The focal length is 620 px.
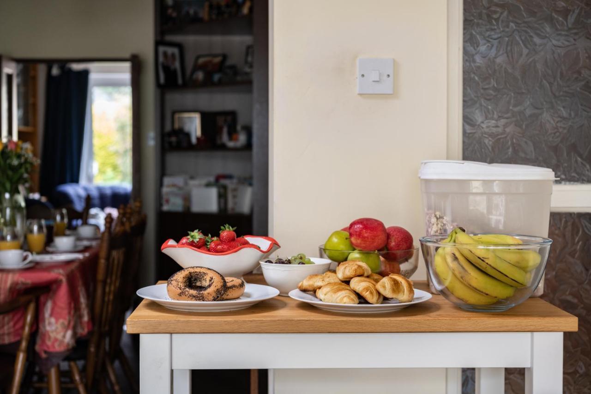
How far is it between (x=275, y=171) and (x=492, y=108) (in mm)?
577

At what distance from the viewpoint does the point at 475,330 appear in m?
1.04

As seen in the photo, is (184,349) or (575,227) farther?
(575,227)

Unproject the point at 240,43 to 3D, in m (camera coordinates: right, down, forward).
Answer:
(-0.39, -1.10, 4.42)

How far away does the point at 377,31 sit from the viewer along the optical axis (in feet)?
5.08

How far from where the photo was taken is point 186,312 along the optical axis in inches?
42.1

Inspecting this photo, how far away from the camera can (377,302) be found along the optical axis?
3.42ft

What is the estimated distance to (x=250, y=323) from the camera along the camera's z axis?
1.02 metres

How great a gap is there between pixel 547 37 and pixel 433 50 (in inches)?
11.7

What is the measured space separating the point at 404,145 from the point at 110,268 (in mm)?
1412

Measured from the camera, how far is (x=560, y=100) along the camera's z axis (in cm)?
157

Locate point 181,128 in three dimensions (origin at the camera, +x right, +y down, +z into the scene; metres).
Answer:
(-0.82, -0.50, 4.46)

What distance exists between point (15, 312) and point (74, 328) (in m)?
0.22

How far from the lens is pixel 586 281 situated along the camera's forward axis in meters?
1.59

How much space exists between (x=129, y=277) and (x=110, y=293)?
0.42 m

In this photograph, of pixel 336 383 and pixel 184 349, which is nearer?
pixel 184 349

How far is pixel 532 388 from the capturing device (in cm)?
105

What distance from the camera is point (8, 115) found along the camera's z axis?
5.93 meters

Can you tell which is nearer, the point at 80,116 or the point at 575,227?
the point at 575,227

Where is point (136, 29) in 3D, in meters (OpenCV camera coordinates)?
(-1.31, -1.38, 5.11)

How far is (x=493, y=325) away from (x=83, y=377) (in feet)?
7.45

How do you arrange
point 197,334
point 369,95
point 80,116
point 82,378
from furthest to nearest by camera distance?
point 80,116 → point 82,378 → point 369,95 → point 197,334

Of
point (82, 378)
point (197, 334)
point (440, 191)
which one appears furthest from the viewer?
point (82, 378)
